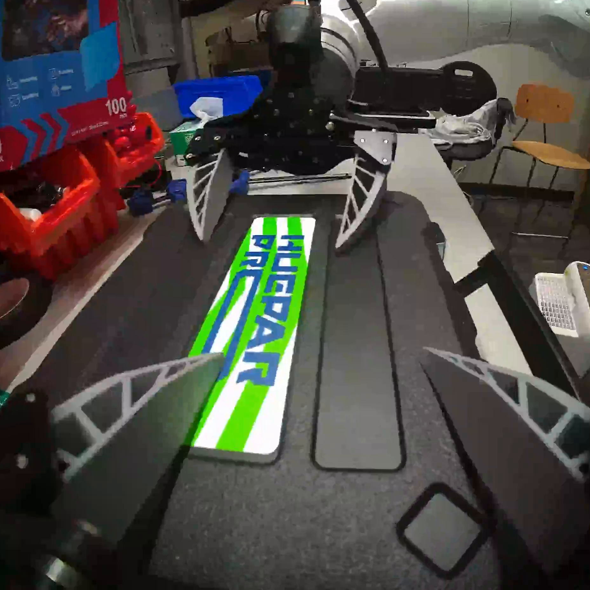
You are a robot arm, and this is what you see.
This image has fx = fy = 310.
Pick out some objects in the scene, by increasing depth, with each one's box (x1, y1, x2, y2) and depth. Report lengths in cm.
blue clamp: [127, 179, 187, 216], 47.2 cm
blue clamp: [229, 170, 250, 195], 49.9 cm
blue plastic bin: [173, 75, 262, 119], 64.8 cm
white plastic bag: [190, 97, 223, 128], 65.1 cm
black office chair: [439, 62, 513, 167], 171.9 cm

